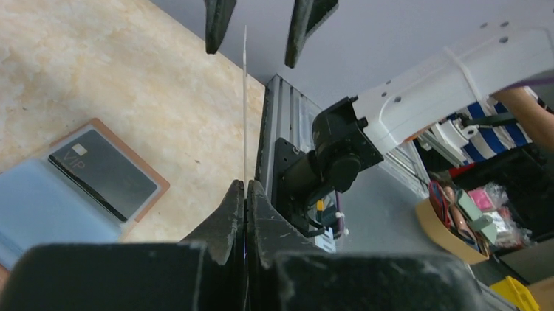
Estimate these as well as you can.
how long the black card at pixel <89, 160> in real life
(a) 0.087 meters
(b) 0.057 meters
(a) 0.087 meters

